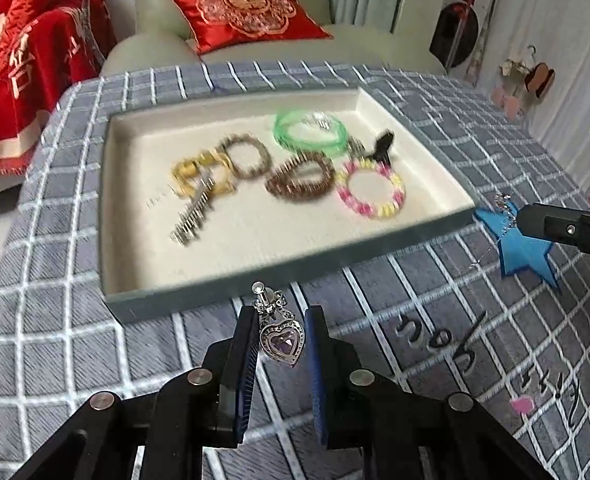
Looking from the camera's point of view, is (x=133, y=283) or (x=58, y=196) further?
(x=58, y=196)

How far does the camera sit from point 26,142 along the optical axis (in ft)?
1.94

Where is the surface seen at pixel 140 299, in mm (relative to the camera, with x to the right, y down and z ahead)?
(-83, 32, 157)

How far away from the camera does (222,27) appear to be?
0.74 m

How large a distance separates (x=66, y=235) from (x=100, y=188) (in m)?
0.05

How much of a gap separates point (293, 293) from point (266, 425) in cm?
8.5

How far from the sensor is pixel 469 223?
0.904 ft

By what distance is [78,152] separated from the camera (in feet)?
0.87

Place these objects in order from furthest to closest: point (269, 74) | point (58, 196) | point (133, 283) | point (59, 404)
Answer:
point (269, 74) → point (58, 196) → point (133, 283) → point (59, 404)

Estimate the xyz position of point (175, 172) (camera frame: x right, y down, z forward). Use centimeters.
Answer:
(-9.7, -5.4, 24.5)

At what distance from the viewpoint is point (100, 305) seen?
180 millimetres

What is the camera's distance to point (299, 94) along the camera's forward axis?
0.33 meters

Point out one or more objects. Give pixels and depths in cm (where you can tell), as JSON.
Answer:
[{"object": "yellow bracelet", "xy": [201, 176]}, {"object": "pink-and-yellow bead bracelet", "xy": [372, 189]}, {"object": "purple heart stone", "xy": [281, 338], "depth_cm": 12.6}, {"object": "silver comb clip", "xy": [191, 223], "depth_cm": 22.1}, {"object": "cream-lined tray", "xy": [185, 300], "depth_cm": 17.4}, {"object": "round dark charm", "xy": [502, 213], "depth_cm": 29.6}]

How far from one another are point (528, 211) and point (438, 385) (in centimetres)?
12.0

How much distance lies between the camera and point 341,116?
14.19 inches

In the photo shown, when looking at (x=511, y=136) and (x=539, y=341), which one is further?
(x=511, y=136)

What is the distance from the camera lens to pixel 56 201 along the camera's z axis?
0.22m

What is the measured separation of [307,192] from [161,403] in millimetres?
204
